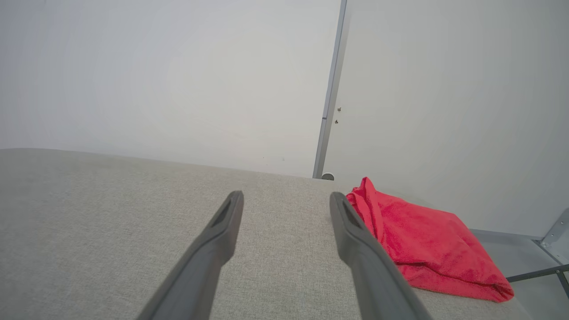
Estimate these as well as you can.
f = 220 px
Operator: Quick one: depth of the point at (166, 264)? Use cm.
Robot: ~24.1 cm
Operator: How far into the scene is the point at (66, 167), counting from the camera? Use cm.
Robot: ~41.2 cm
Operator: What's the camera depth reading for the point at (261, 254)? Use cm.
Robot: ~26.5 cm
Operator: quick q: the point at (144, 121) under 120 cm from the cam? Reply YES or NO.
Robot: YES
